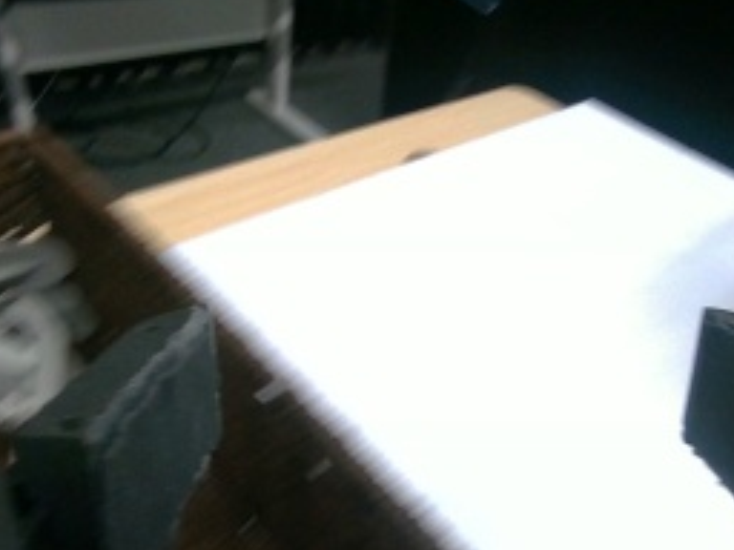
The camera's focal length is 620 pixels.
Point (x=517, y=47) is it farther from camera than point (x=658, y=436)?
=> yes
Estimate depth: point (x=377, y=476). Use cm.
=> 17 centimeters
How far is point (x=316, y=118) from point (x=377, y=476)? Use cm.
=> 205 centimeters
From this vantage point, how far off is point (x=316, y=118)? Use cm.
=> 213 centimeters
